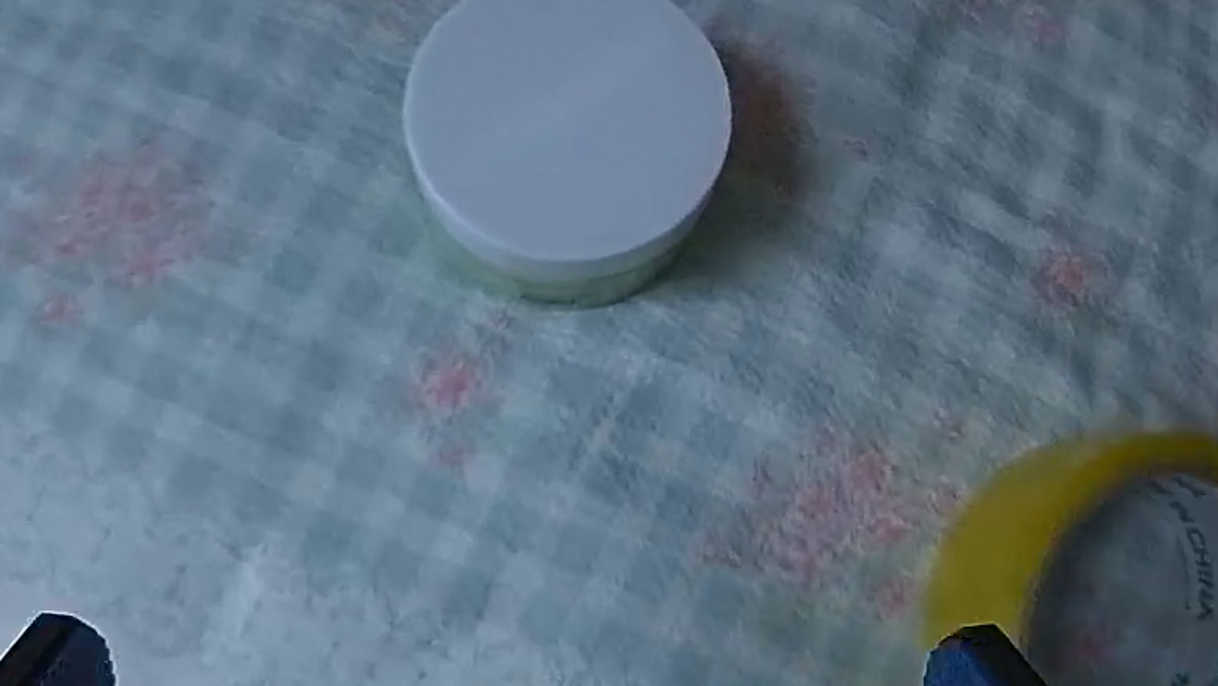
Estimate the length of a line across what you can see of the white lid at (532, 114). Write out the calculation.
True size ≈ 6.7 cm
Edges: (413, 55), (707, 202)
Apparent size = √((707 - 413)² + (202 - 55)²) = 329 px
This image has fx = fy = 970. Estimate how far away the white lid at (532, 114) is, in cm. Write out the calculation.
Distance = focal length × true size / apparent size = 970 × 6.7 / 329 = 19.8 cm
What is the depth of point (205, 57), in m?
0.23
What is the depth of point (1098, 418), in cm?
21.9
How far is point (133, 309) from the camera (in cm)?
22.2
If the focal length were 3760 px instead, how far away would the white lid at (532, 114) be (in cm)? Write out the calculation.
Distance = focal length × true size / apparent size = 3760 × 6.7 / 329 = 76.6 cm
